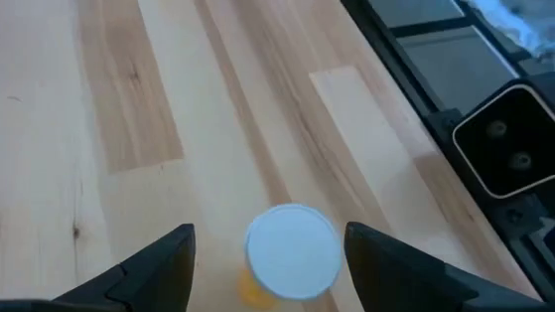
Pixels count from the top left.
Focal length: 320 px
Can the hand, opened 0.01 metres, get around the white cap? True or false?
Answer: false
